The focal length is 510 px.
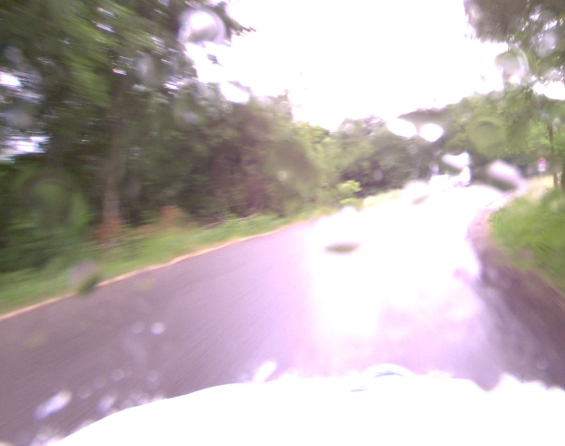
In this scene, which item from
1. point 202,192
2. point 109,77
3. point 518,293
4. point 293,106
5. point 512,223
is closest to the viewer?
point 518,293

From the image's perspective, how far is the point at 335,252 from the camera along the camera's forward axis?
11.1m

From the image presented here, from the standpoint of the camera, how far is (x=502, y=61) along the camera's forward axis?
10440mm

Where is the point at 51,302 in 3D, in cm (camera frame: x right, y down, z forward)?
(-301, 101, 748)

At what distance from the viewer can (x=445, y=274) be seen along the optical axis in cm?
832

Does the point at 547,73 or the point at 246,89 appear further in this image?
the point at 246,89

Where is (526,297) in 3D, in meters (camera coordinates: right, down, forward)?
(3.38, 1.03, 6.73)

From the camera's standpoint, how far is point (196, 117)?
23.9m

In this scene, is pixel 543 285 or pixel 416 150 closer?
pixel 543 285

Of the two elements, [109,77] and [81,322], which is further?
[109,77]

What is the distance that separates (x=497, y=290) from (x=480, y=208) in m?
17.2

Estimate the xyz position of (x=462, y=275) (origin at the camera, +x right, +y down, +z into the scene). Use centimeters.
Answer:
(300, 86, 819)

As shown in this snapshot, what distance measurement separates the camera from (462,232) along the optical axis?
568 inches

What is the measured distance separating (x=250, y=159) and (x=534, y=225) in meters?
16.2

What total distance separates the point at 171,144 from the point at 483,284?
1673cm

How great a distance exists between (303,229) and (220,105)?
10.7 meters

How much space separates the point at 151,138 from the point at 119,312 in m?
20.4

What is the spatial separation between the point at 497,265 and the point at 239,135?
18296mm

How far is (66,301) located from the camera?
7533 mm

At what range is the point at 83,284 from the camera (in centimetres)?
829

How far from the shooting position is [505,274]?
327 inches

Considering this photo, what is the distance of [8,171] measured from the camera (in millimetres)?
21957

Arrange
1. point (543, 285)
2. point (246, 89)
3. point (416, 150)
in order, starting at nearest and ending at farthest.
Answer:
point (543, 285) → point (246, 89) → point (416, 150)
